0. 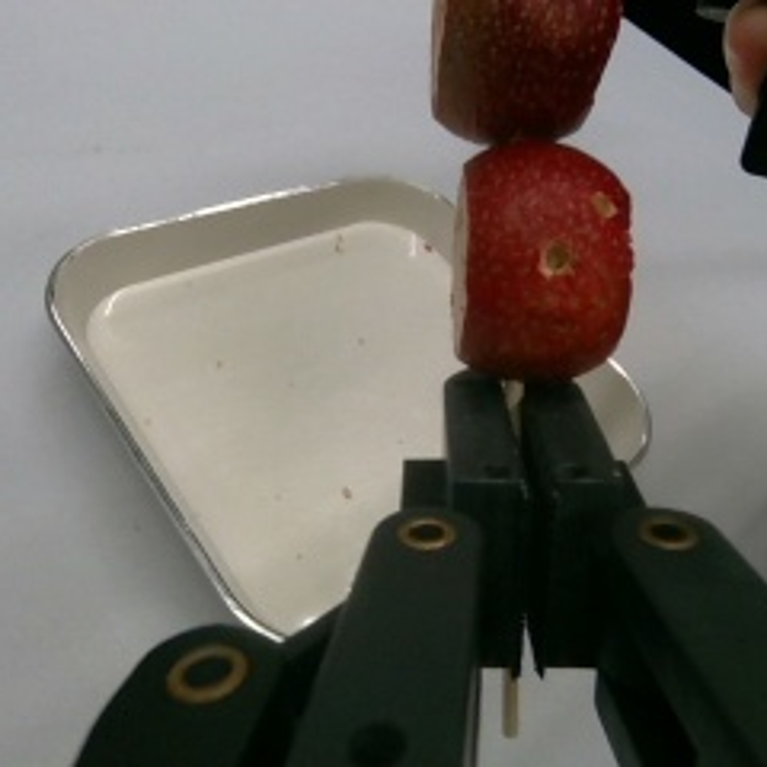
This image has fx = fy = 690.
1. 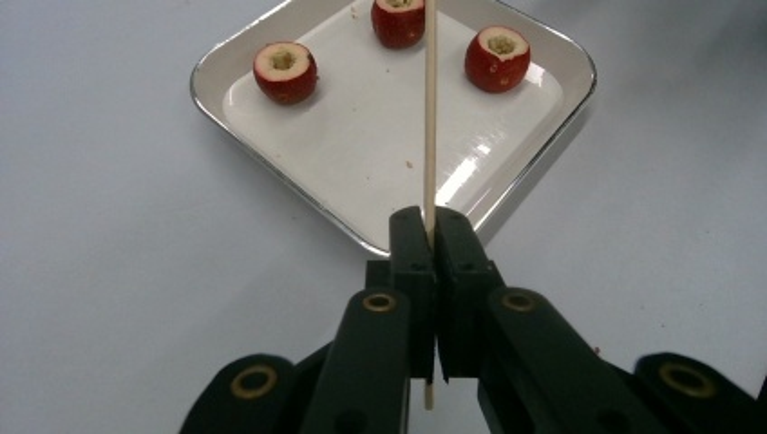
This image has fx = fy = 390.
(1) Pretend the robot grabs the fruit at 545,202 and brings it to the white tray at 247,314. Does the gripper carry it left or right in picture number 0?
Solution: Left
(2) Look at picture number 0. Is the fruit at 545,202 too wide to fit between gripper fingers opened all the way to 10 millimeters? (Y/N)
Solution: Y
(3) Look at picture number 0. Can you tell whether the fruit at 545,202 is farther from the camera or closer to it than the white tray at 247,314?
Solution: Closer
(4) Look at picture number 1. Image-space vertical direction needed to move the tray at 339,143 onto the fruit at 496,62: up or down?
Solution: Up
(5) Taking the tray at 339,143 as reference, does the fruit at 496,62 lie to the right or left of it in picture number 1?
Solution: Right
